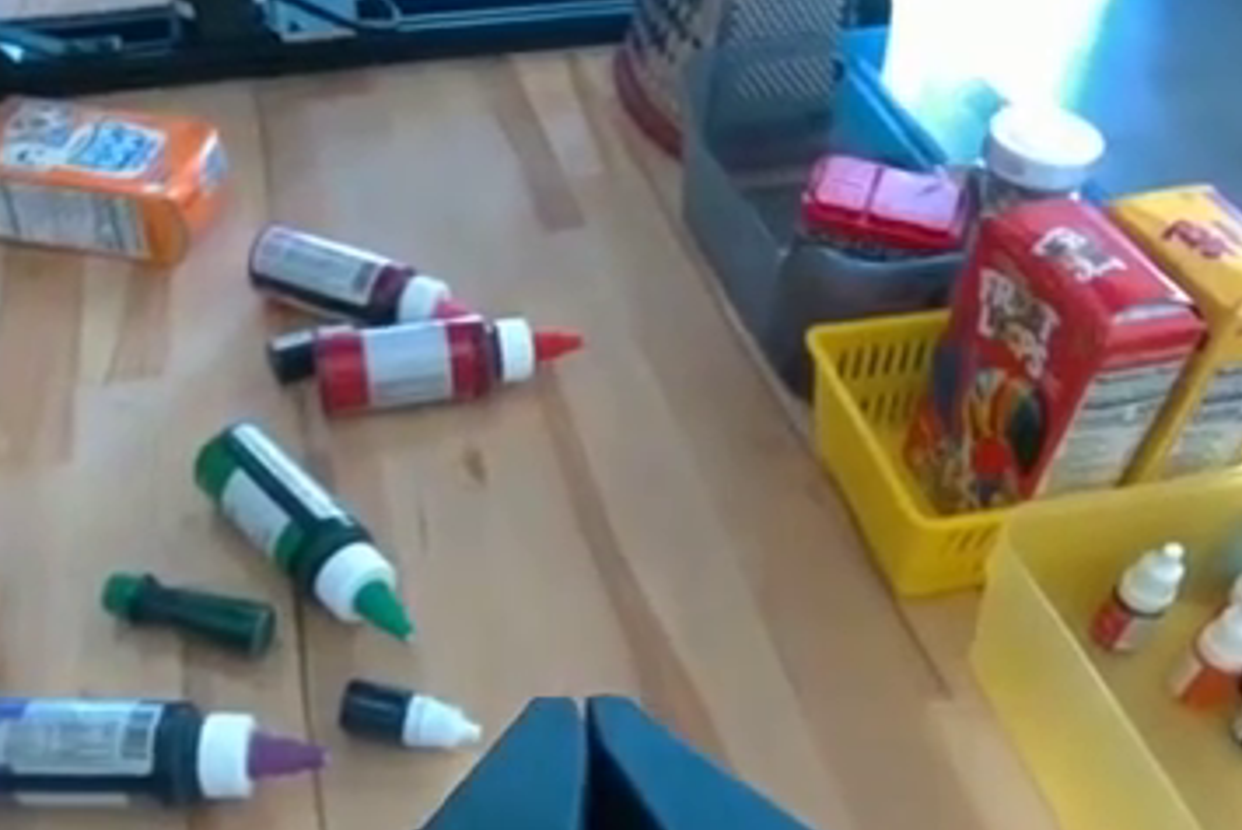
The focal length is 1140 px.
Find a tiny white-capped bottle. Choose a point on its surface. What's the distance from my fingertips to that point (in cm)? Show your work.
Where the fingertips would meet: pixel (602, 757), depth ~ 10.9 cm
Tiny white-capped bottle: pixel (1142, 600), depth ~ 40.3 cm
Ahead = object depth - fingertip depth = 40.3 - 10.9 = 29.4 cm
Right of the fingertips ~ 22.2 cm
Down from the fingertips ~ -0.5 cm
Straight-line distance = sqrt(ahead**2 + right**2 + down**2) = sqrt(29.4**2 + 22.2**2 + (-0.5)**2) = 36.8 cm
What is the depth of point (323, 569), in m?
0.417
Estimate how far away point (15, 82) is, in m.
0.691
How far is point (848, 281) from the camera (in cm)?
45.8
